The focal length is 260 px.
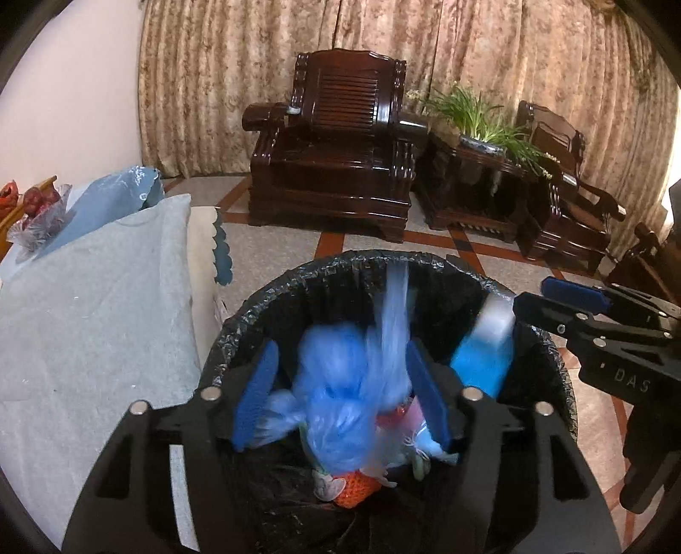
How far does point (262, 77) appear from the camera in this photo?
1445 mm

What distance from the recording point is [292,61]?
132.1 cm

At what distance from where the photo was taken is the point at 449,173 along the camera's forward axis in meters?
1.234

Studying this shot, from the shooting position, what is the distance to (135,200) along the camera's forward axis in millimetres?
638

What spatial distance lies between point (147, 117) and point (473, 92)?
2616 millimetres

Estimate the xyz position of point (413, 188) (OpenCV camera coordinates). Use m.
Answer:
(0.523, -0.665, 1.798)

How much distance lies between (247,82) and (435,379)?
2.182m

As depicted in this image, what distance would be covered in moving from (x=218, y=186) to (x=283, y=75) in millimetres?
965

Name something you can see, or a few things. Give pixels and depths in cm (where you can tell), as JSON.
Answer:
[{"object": "black bag", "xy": [340, 264], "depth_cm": 27.7}, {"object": "tube", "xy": [485, 353]}, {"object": "light blue cloth", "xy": [85, 307]}, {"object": "crumpled blue plastic bag", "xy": [340, 383]}, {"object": "plant stand", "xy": [481, 162], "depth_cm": 115.1}]

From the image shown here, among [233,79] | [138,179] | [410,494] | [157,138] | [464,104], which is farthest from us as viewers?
[157,138]

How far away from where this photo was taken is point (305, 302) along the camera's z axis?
26.3cm

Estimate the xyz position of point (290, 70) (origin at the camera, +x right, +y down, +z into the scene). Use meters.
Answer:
(-0.369, -1.458, 1.375)

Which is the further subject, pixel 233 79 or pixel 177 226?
pixel 233 79

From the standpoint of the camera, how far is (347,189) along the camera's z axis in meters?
1.152

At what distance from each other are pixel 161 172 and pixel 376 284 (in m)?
2.539

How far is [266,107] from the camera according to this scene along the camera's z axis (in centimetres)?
95.6

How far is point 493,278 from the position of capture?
115.3 cm

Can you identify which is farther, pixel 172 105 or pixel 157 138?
pixel 157 138
